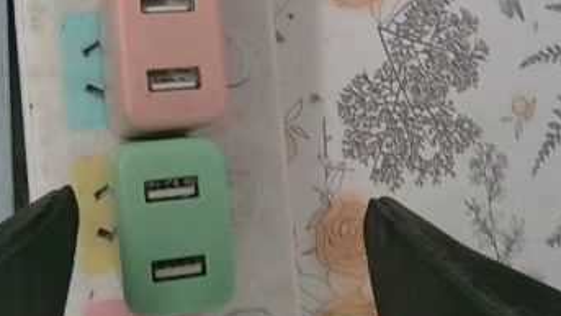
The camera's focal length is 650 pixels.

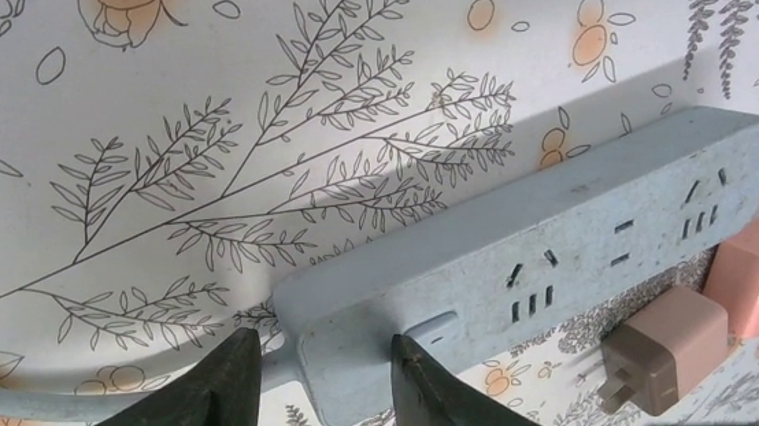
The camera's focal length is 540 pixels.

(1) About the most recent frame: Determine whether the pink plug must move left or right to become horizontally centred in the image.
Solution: left
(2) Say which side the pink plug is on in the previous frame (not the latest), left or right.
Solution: left
